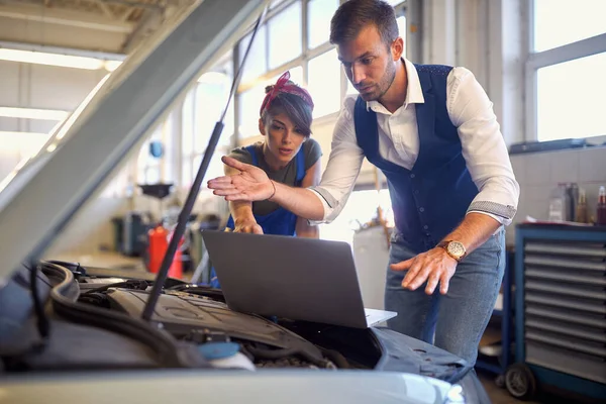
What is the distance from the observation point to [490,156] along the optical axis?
131cm

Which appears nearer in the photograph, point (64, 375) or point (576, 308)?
point (64, 375)

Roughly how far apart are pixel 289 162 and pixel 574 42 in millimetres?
2290

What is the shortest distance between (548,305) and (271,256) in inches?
87.9

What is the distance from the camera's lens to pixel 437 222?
1554mm

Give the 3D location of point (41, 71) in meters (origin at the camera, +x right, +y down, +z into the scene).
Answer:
(-1.41, -0.71, 2.73)

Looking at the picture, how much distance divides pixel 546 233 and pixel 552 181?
0.50m

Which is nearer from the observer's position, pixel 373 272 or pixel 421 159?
pixel 421 159

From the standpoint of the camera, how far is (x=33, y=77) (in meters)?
2.29

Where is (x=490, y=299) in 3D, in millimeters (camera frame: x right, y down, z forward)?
(531, 276, 1430)

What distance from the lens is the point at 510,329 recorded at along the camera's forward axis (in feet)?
9.39

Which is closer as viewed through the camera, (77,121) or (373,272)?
(77,121)

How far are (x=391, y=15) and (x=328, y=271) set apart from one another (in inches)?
32.6

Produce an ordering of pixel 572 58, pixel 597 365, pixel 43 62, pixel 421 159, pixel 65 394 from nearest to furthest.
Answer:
pixel 65 394, pixel 421 159, pixel 597 365, pixel 572 58, pixel 43 62

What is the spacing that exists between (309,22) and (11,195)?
307 cm

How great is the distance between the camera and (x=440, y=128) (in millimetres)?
1450

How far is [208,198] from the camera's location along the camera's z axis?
857cm

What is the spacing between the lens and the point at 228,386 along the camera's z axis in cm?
56

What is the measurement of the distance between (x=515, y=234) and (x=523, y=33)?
147 centimetres

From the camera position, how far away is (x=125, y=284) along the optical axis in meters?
1.23

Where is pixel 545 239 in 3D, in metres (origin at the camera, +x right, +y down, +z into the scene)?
(1.27, 0.20, 2.64)

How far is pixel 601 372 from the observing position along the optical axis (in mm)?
2406

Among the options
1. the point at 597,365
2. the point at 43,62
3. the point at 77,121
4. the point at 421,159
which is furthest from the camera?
the point at 43,62
